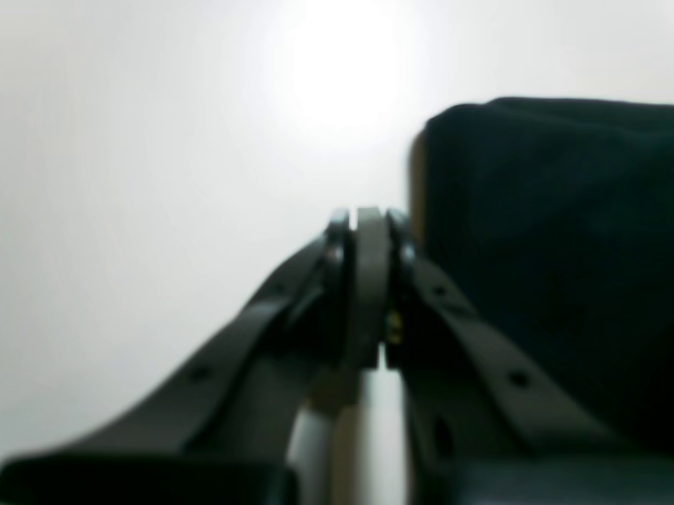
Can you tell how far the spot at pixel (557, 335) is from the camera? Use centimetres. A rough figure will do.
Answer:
About 14 cm from the camera.
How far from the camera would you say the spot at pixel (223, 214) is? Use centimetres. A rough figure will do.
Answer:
About 13 cm from the camera.
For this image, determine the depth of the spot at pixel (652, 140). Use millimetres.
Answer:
I'd estimate 149 mm.
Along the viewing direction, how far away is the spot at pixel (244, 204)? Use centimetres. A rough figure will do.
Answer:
13 cm from the camera.
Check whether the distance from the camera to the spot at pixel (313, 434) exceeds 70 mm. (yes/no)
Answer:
yes
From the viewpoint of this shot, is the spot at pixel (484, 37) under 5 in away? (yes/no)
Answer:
no
